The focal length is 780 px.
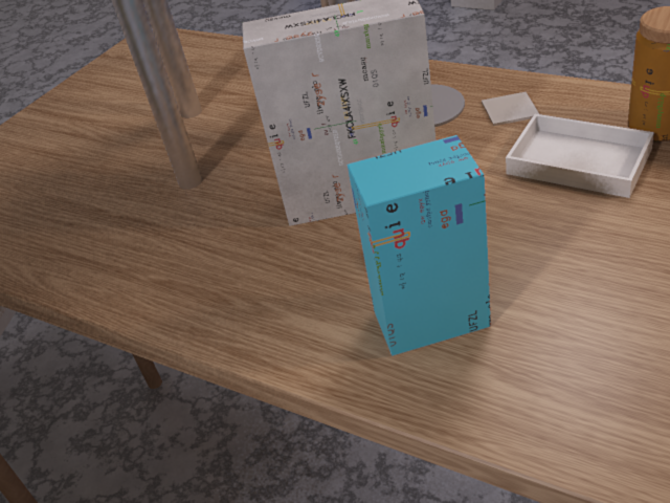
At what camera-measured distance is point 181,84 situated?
1.053 meters

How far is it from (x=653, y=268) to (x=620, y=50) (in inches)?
66.88

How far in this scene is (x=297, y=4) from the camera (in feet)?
9.274

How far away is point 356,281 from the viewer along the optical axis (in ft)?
2.569

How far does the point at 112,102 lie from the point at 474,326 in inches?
27.68

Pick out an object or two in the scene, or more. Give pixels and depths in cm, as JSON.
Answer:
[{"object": "jar", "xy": [665, 71], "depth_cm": 81.3}, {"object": "box", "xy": [338, 95], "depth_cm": 77.1}, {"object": "tile", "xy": [509, 108], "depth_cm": 97.1}]

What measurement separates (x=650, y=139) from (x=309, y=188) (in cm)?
37.9

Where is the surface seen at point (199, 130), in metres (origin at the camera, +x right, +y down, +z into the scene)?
(-0.182, -0.163, 1.057)

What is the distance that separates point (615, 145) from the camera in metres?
0.879

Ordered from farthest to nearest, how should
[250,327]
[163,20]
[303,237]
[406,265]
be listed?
[163,20]
[303,237]
[250,327]
[406,265]

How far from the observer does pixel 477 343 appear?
69.6 centimetres

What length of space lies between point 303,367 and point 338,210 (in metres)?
0.216

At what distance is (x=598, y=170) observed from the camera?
849 millimetres

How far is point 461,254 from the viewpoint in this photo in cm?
64.3

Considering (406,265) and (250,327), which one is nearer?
(406,265)

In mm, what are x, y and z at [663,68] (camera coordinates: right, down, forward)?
(348, -194, 811)

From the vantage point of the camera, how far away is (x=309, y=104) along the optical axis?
77.3 centimetres
